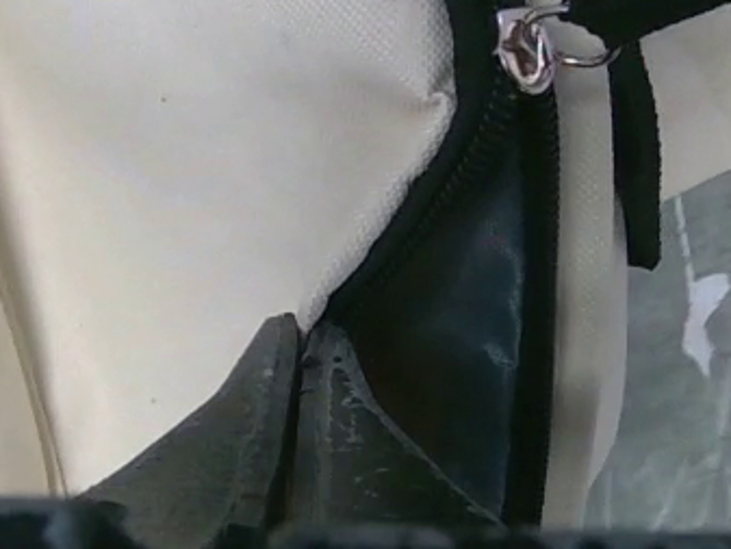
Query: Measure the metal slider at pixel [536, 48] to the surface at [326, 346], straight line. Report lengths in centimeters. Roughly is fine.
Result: 5cm.
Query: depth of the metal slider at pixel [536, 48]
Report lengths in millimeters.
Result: 127mm.
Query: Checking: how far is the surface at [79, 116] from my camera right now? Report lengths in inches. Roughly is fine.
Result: 8in.
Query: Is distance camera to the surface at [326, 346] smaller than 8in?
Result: Yep.
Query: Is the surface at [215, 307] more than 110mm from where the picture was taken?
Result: Yep.
